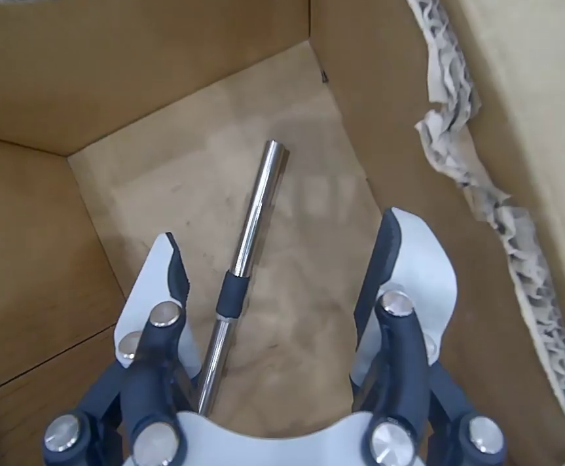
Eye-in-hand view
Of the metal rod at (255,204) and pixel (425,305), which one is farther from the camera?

metal rod at (255,204)

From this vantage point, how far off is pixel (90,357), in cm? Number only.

21.3

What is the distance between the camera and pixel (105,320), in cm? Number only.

23.5

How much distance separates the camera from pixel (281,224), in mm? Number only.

252

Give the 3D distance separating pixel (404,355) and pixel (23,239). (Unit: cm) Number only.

22.4

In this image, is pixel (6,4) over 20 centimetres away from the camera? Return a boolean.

false

